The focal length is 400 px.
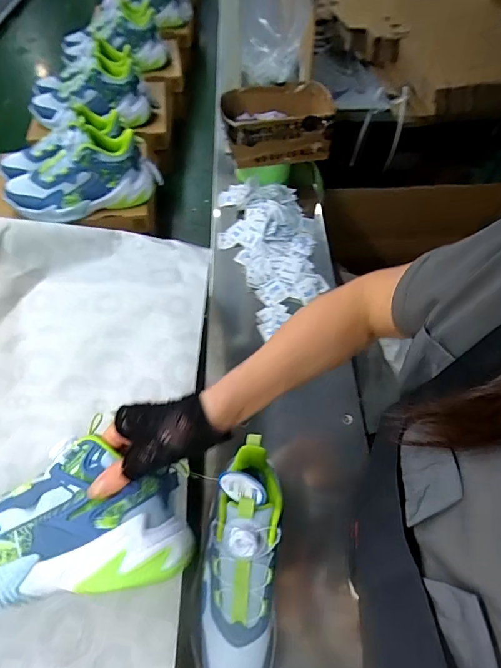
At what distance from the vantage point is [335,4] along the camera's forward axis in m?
1.620

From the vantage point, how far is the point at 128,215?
739 mm

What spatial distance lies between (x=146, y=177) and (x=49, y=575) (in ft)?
2.109

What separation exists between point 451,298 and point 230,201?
70.6 centimetres

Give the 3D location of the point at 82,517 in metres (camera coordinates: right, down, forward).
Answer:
(-0.136, 0.149, 0.324)

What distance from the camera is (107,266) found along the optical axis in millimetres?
565

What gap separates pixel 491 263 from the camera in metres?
0.247

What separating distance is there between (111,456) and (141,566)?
0.092 metres

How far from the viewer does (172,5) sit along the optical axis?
4.172ft

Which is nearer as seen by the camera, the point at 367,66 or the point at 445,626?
the point at 445,626

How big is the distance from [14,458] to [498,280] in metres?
0.490

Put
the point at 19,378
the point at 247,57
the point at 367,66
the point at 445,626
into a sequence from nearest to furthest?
the point at 445,626 → the point at 19,378 → the point at 247,57 → the point at 367,66

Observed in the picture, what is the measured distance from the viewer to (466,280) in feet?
0.864

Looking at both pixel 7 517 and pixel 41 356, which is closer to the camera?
pixel 7 517

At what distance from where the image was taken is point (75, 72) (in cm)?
87.8

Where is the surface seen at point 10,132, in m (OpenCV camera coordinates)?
(-0.657, -0.554, 1.097)

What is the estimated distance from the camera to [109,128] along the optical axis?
742 mm

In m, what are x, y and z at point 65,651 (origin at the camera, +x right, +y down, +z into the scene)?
(-0.170, 0.293, 0.369)

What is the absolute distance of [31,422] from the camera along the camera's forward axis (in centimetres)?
46.5

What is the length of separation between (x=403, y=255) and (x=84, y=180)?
110.9 cm

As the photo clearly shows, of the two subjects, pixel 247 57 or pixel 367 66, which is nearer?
pixel 247 57

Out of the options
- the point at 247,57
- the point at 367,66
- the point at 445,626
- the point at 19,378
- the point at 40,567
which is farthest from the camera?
the point at 367,66

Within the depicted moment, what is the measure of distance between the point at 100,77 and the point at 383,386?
0.910m
